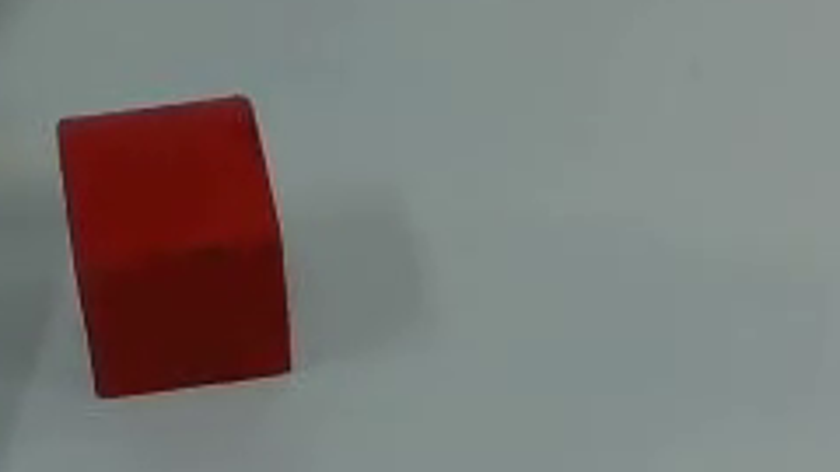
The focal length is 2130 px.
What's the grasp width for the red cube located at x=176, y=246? 4.7 cm
